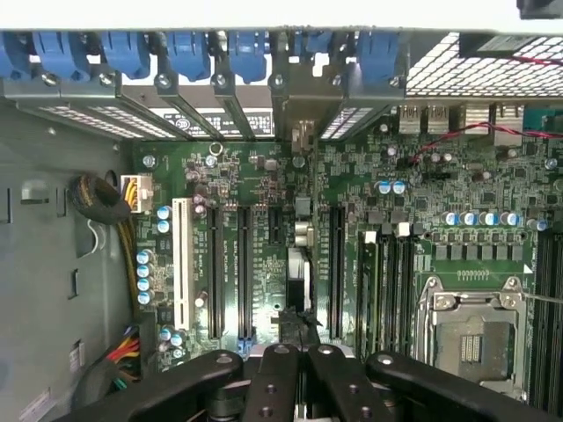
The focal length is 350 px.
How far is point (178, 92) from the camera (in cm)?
12.5
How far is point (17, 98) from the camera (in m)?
0.124
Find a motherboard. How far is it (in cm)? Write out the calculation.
Location: (382, 233)
Endpoints: (137, 234), (557, 258)
Span in pixels = √((557 − 137)² + (258 − 234)²) = 421 px
Real span ≈ 28.6 cm
Depth = focal length × real span ÷ span in pixels = 350 × 28.6 ÷ 421 = 23.8 cm
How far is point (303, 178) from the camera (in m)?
0.233
